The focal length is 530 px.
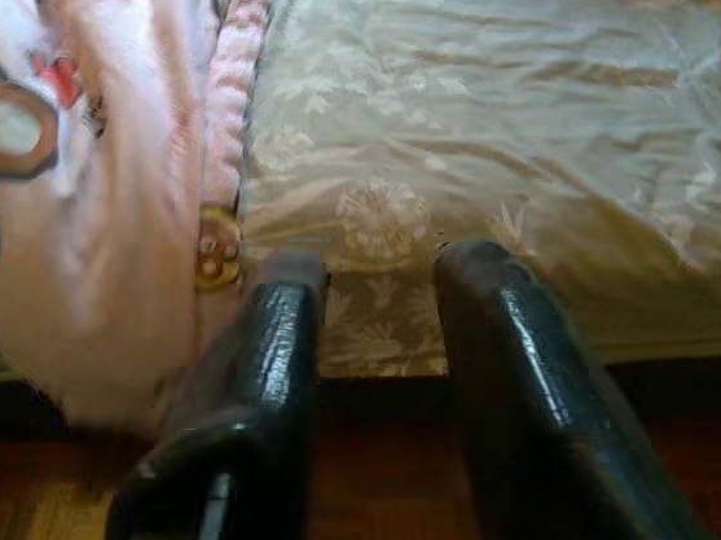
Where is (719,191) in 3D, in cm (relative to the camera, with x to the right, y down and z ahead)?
(40.5, -8.9, 58.5)

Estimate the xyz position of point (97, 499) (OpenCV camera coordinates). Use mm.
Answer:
(-361, 314, 715)

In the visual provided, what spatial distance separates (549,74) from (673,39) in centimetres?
28.0

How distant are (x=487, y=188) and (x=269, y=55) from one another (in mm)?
298

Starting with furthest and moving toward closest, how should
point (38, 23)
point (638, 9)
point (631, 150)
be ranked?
1. point (638, 9)
2. point (631, 150)
3. point (38, 23)

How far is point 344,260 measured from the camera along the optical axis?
499 millimetres

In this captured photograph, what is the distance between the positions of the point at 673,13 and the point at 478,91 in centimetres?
47.5

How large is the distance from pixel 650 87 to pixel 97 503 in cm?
93.2

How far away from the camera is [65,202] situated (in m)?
0.436

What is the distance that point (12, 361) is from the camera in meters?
0.442

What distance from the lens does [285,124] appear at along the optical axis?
53.7 cm

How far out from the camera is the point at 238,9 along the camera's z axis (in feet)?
2.097

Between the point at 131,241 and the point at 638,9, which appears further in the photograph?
the point at 638,9

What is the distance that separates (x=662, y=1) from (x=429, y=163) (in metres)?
0.635

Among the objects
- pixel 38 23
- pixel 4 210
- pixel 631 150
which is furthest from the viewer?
pixel 631 150

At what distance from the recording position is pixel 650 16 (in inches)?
32.34

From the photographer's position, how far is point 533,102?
2.046 feet

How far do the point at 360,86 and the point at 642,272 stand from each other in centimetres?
37.0

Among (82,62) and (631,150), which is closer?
(82,62)

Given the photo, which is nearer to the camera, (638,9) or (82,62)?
(82,62)

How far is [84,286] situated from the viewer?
0.427m

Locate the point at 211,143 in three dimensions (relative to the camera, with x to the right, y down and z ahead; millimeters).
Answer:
(-147, -124, 505)

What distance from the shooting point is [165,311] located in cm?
44.4
